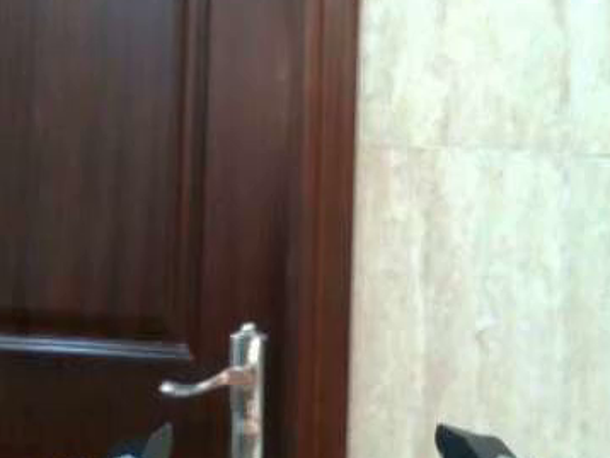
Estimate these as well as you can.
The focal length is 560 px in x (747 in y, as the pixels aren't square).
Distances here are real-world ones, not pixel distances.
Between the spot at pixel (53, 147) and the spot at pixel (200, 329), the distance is 268 millimetres.
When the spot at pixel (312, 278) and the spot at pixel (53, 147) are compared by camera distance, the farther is the spot at pixel (53, 147).
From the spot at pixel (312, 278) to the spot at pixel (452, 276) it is 159 millimetres.
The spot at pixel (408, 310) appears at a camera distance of 636 millimetres.
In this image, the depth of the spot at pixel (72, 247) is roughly 725 millimetres.
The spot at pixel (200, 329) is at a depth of 729 millimetres.
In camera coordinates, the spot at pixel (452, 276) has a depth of 638 millimetres.
